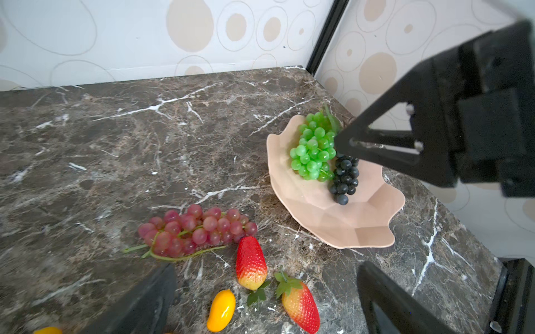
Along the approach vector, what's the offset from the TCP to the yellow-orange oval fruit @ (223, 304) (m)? about 0.067 m
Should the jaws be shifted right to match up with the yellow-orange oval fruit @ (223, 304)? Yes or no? no
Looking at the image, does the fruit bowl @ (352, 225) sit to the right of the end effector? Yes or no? yes
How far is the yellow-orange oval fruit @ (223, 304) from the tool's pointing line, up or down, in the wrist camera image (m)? down by 0.144 m
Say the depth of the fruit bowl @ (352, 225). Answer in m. about 0.320 m
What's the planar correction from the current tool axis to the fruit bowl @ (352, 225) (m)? right by 0.151 m, down by 0.140 m
